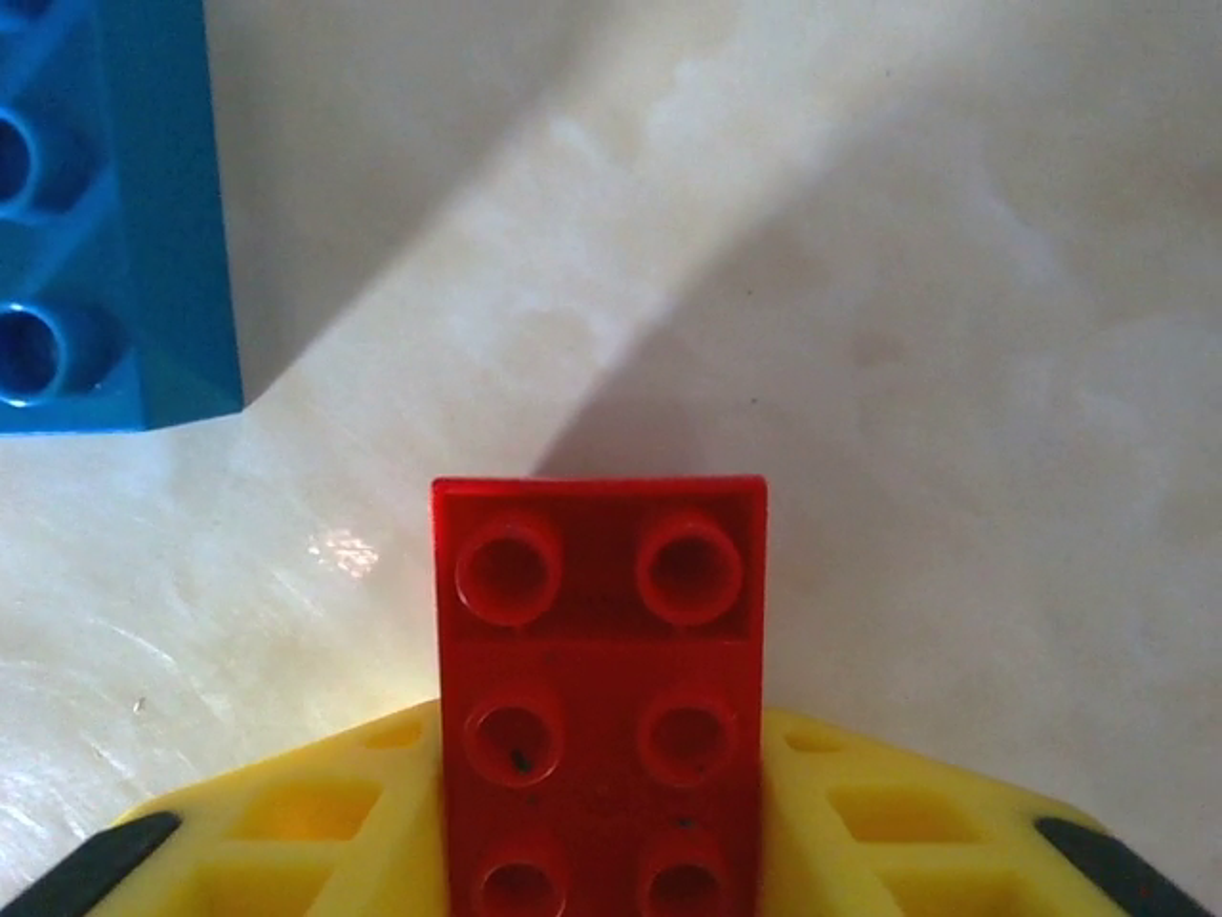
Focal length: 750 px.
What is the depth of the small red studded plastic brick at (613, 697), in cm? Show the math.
Actual span ≈ 3.1 cm
Endpoints: (442, 697), (758, 697)
Span in pixels = 758 − 442 = 316 px
Distance from the camera = focal length × actual span / span in pixels = 750 × 3.1 / 316 = 7.4 cm
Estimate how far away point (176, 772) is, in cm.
9.7
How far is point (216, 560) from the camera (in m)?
0.092
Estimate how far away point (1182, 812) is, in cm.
9.5
